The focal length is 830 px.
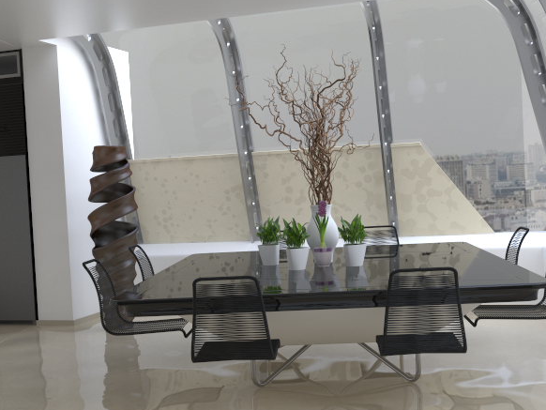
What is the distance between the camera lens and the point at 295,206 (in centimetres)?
925

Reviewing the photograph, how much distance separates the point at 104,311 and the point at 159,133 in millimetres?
4318

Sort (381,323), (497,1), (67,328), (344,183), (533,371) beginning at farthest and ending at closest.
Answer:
(344,183) > (67,328) > (497,1) > (533,371) > (381,323)

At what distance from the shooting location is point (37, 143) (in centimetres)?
867

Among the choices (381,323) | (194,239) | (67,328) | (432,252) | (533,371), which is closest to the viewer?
(381,323)

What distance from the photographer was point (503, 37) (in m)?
8.13

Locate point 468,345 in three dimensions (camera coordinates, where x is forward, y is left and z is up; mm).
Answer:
(6626, -1558, -1121)

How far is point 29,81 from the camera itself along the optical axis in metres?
8.66

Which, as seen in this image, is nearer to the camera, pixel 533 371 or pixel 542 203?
pixel 533 371

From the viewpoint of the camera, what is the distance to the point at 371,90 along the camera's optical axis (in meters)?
8.66

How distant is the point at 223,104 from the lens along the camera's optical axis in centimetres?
918

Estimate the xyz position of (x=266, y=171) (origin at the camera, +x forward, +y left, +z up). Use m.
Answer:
(9.20, 0.07, 0.37)

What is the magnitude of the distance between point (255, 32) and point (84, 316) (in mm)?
3504

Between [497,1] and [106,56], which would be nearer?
[497,1]

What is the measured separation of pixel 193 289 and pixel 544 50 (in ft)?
16.7

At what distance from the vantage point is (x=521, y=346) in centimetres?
649

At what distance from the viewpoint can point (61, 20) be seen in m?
7.34

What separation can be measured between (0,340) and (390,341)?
4.70 m

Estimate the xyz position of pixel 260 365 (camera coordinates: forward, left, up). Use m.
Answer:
(6.29, 0.10, -1.22)

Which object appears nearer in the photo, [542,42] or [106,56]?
[542,42]

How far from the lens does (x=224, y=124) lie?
30.3 ft

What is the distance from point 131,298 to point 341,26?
467cm

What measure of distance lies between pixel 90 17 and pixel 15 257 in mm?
2894
